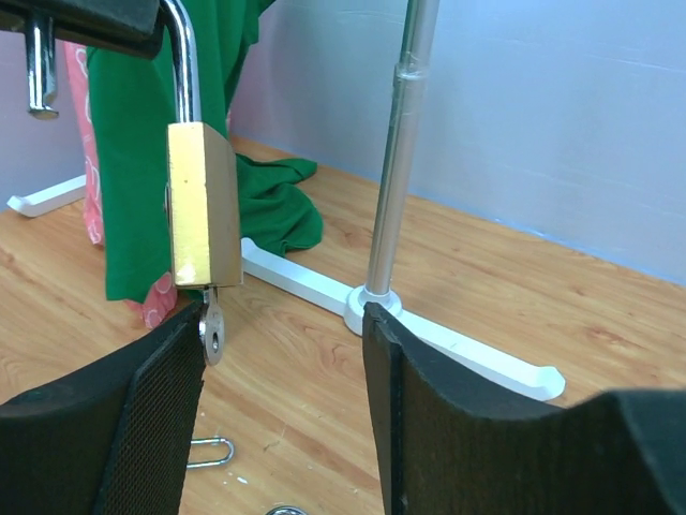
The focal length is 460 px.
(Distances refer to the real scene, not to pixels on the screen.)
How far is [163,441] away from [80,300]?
18.11 inches

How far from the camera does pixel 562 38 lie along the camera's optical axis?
0.532 meters

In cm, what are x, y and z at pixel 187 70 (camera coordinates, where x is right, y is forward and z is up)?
(-3.9, 11.2, 4.7)

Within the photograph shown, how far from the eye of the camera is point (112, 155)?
31.3cm

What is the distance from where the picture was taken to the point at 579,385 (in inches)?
18.21

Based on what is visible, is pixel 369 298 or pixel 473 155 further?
pixel 473 155

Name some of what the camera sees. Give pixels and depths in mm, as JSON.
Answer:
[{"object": "silver key", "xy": [210, 329], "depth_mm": 131}]

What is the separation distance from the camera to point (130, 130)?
31.1 centimetres

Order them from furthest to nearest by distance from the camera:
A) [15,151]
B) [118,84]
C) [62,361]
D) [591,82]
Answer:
[15,151]
[591,82]
[62,361]
[118,84]

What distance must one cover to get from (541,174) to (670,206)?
0.469ft

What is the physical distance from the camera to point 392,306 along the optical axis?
18.96 inches

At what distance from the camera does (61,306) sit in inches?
18.77

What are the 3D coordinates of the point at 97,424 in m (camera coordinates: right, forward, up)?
(-0.037, 0.067, -0.025)

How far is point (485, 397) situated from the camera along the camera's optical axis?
0.252 ft

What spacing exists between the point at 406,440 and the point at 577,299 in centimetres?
54.2

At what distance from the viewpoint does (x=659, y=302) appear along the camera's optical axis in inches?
22.62

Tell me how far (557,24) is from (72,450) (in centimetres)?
61.2

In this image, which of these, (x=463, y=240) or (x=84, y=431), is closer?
(x=84, y=431)
